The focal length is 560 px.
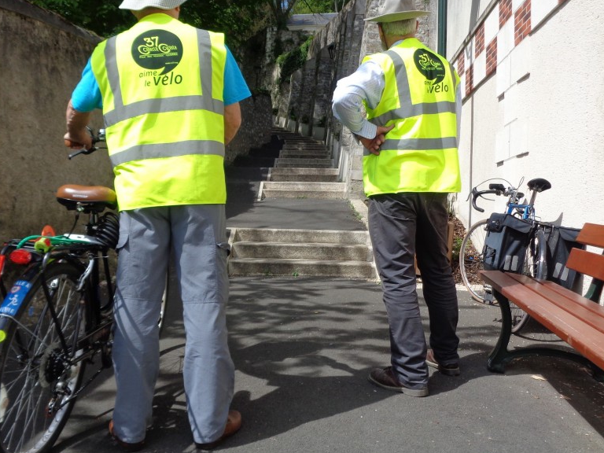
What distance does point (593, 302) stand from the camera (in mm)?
2983

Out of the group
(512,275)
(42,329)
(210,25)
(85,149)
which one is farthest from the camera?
(210,25)

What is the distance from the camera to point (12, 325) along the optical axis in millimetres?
2134

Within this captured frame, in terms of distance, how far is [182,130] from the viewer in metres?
2.35

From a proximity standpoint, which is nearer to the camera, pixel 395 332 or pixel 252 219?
pixel 395 332

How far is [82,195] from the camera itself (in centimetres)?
263

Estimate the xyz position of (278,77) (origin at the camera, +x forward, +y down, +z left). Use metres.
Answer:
(26.78, -7.19, 1.16)

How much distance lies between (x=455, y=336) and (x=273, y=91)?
25570 mm

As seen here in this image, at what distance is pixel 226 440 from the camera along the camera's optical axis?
253 cm

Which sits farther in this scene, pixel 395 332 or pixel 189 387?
pixel 395 332

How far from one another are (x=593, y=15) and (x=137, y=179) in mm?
3043

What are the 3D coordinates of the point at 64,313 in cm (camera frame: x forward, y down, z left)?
(256, 40, 109)

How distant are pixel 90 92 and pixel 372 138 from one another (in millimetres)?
1431

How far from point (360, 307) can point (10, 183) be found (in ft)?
9.44

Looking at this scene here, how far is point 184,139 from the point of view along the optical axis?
7.71 ft

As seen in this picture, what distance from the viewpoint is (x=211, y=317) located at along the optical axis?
95.5 inches

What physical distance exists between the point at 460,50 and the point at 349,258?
3.62 m

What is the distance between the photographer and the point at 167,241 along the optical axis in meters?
2.46

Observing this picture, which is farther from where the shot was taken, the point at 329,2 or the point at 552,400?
the point at 329,2

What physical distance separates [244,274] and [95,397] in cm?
307

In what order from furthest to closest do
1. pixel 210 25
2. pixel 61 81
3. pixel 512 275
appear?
pixel 210 25, pixel 61 81, pixel 512 275

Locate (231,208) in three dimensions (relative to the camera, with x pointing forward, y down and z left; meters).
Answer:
(8.65, -0.29, 1.09)

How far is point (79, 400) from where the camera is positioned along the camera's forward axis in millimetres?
2932
